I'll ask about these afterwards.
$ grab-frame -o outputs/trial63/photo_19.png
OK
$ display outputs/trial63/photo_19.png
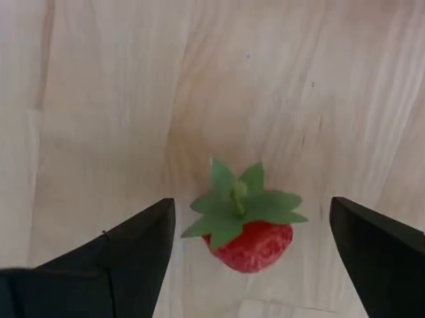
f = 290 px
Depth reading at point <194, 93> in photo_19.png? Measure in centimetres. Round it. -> ~11 cm.
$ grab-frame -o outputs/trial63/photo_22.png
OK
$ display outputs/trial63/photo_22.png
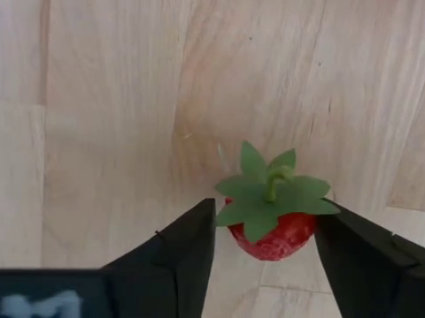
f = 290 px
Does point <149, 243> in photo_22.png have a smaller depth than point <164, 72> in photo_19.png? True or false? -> True.
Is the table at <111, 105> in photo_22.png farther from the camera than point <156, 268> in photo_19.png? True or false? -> True.
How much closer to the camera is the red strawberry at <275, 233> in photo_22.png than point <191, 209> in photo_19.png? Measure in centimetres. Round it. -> 3 cm.
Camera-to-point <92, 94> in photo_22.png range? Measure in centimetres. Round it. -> ~11 cm.
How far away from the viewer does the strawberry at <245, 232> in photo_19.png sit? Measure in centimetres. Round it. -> ~10 cm.
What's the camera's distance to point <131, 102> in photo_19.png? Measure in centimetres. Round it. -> ~11 cm.
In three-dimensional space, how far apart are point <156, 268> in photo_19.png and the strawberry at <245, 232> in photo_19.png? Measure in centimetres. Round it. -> ~3 cm.
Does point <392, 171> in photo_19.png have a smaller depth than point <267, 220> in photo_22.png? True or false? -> False.
